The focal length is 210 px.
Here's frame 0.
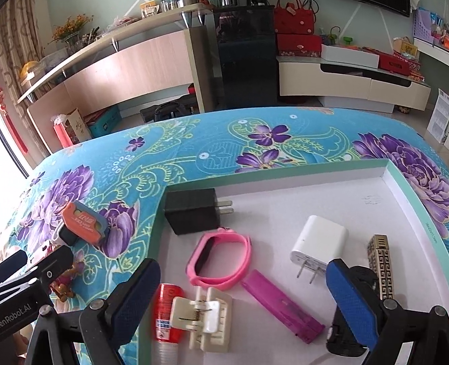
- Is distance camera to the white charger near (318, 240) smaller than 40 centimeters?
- Yes.
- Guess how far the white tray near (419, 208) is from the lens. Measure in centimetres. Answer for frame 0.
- 15.4 centimeters.
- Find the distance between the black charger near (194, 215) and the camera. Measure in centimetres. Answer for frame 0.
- 19.9 centimeters.
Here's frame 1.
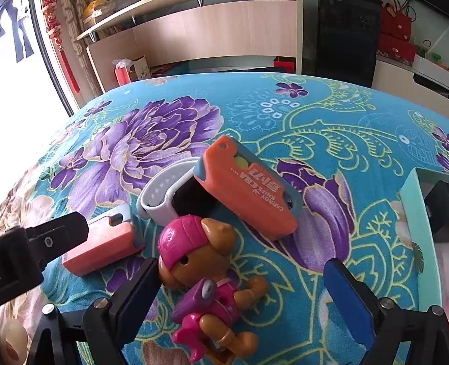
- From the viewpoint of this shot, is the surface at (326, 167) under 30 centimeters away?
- Yes.
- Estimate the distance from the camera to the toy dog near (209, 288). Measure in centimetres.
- 8.2 centimeters.
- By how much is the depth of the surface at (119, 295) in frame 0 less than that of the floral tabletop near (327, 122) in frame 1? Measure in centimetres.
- 12.7 centimeters.
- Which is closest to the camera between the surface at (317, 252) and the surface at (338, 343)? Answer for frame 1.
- The surface at (338, 343).
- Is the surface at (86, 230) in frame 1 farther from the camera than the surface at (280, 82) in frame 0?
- No.
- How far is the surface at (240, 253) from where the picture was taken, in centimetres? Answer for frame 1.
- 12.4 centimeters.
